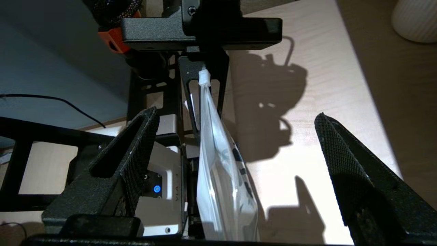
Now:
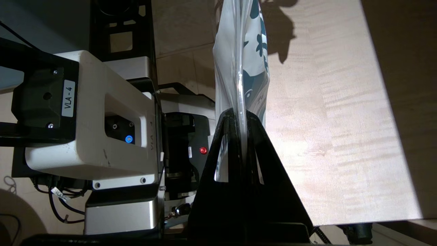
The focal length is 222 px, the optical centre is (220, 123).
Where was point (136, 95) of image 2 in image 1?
[164, 152]
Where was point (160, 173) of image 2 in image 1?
[183, 223]
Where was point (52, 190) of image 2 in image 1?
hidden
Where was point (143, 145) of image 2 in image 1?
[169, 197]
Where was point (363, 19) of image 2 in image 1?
[365, 86]
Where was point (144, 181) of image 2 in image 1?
[169, 231]
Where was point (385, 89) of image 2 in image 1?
[393, 154]
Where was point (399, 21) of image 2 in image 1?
[402, 88]
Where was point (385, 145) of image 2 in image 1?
hidden
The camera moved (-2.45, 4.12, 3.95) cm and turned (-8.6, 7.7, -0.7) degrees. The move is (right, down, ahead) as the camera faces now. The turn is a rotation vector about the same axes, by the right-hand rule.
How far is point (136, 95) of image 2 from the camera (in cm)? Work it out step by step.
In image 1: (164, 152)
Lens distortion: small
Corrected for the turn = (164, 152) rotated by (8.6, -7.7, 0.7) degrees = (131, 118)
Disparity in y = 118 − 95 = 23 px
Pixels from centre = 118 − 123 = -5 px
Depth = (focal length × move down − pixels from centre × move ahead) / disparity = (222 × 4.12 − (-5) × 3.95) / 23 = (914.64 − (-19.75)) / 23 = 934.39 / 23 = 40.6 cm
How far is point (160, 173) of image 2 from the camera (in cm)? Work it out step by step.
In image 1: (183, 223)
Lens distortion: small
Corrected for the turn = (183, 223) rotated by (8.6, -7.7, 0.7) degrees = (153, 187)
Disparity in y = 187 − 173 = 14 px
Pixels from centre = 187 − 123 = 64 px
Depth = (focal length × move down − pixels from centre × move ahead) / disparity = (222 × 4.12 − 64 × 3.95) / 14 = (914.64 − 252.8) / 14 = 661.84 / 14 = 47.3 cm
